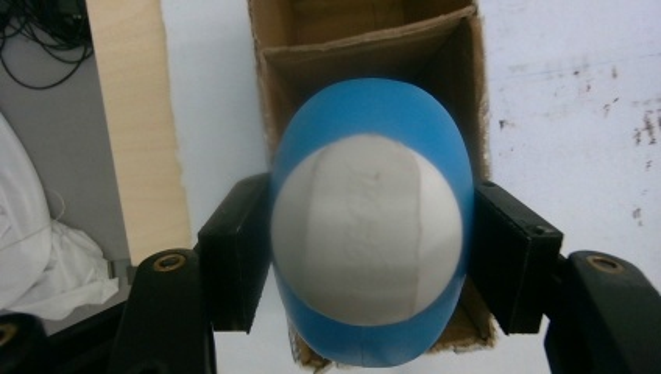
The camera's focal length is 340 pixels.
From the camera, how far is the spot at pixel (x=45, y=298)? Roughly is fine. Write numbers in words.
One hundred five centimetres
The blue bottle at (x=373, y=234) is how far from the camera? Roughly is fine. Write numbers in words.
Seven centimetres
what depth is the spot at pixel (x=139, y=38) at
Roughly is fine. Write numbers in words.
Thirty-four centimetres
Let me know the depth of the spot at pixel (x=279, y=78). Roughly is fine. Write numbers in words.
Seventeen centimetres
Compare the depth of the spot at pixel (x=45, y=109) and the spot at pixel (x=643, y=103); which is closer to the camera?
The spot at pixel (x=643, y=103)
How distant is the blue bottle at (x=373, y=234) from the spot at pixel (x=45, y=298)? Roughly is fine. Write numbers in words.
One hundred thirty-seven centimetres
